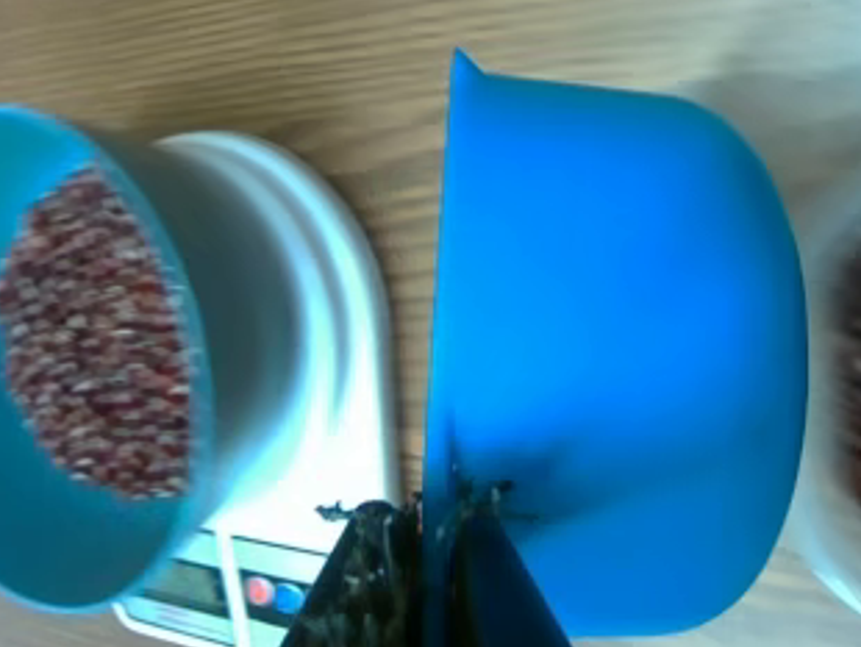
1. In a smallest-to-largest lineup, would putting the small blue scoop at x=617, y=323 before the bowl at x=62, y=542 be a mistake?
no
2. If a gripper carried one of them right in front of its camera, which would leave more of the scene visible, the small blue scoop at x=617, y=323 or the bowl at x=62, y=542?
the small blue scoop
